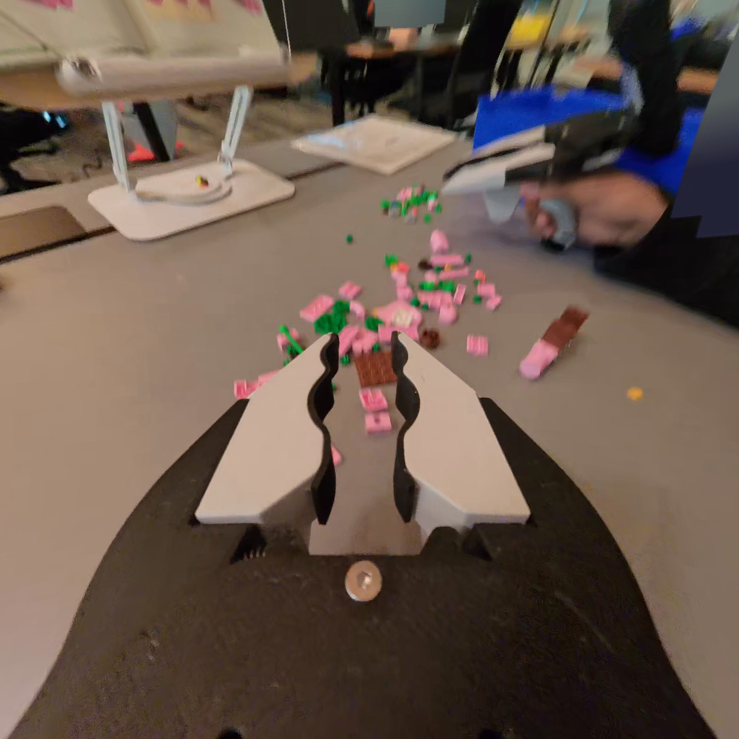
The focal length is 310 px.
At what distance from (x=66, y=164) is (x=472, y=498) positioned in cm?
343.6

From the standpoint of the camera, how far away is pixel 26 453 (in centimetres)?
18.5

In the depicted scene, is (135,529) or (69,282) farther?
(69,282)

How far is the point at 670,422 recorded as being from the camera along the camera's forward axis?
0.220m

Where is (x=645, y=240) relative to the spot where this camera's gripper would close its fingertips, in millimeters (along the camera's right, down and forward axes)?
(257, -106, 136)

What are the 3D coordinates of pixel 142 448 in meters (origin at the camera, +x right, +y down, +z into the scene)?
(-0.139, 0.049, 0.191)

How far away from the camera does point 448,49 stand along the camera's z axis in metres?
2.057

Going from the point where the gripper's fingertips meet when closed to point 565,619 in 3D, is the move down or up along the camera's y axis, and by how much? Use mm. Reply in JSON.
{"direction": "down", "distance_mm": 52}

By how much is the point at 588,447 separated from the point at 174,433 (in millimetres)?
270

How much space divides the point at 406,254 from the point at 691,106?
154.0 cm

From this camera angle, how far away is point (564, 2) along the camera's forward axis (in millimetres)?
4677

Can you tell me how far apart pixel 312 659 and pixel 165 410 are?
0.212 m

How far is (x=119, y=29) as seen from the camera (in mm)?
241

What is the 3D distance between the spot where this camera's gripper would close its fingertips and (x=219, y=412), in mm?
124

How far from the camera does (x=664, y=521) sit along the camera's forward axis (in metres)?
0.177

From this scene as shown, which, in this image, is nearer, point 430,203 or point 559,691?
point 559,691

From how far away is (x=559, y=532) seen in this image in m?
0.061

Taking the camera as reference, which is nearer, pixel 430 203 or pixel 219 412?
pixel 219 412

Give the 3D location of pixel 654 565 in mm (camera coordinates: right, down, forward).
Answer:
(149, 103, 162)

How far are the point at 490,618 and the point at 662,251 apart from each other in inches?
14.95

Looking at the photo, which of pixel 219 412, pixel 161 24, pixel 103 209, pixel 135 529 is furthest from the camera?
pixel 103 209

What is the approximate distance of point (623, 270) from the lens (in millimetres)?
317

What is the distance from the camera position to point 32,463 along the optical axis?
0.182 meters

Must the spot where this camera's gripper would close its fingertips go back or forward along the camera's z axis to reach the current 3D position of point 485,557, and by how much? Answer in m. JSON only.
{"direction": "back", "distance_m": 0.091}

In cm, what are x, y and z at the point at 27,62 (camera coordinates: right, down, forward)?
(-23.8, -21.4, 21.6)

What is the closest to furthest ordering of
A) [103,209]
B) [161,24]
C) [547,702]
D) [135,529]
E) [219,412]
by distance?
[547,702] < [135,529] < [219,412] < [161,24] < [103,209]

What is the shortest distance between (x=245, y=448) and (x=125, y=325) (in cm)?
25.5
